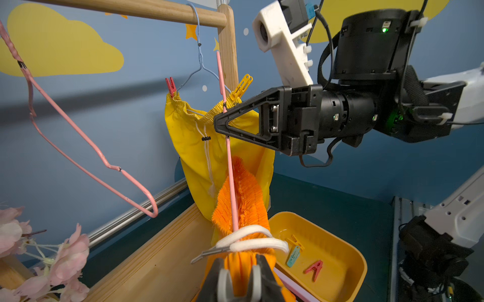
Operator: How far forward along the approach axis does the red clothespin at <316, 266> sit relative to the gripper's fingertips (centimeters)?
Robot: approx. 21.5 centimeters
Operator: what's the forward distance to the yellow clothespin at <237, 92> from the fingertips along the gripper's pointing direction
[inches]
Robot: approx. 12.3 inches
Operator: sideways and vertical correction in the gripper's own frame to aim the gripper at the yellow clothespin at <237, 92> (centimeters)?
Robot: 0.2 centimeters to the left; 5.3 centimeters up
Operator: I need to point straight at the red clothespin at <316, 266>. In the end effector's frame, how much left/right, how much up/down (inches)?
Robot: 7.9 inches to the right; 13.0 inches down
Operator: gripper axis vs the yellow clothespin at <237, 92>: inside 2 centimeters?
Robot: no
